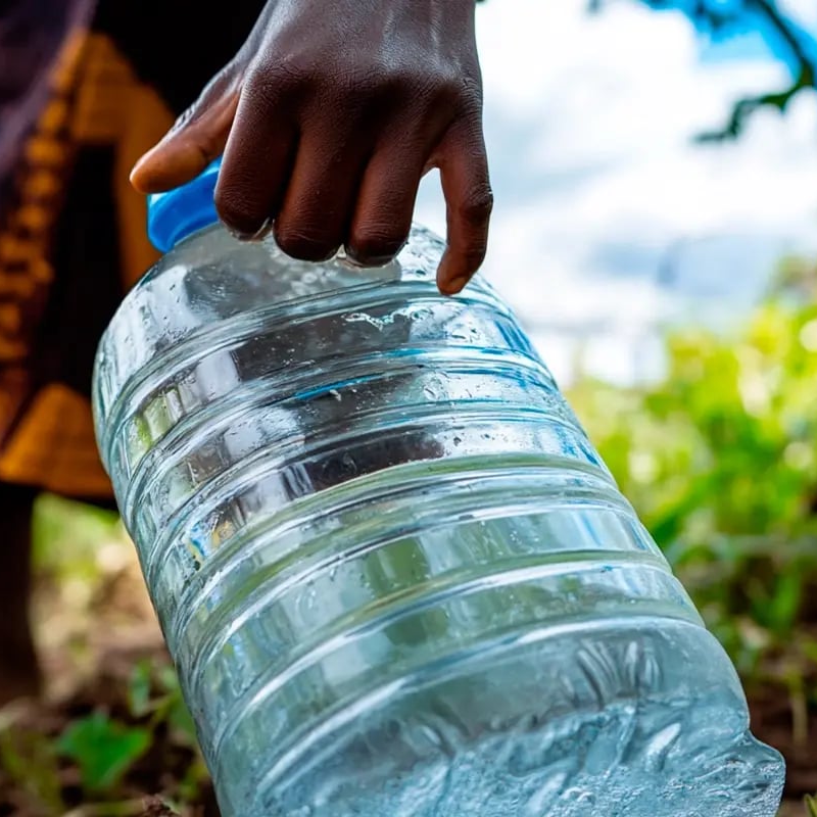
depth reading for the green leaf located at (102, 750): 839 mm
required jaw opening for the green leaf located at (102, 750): 43 mm
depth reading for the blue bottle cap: 674 mm
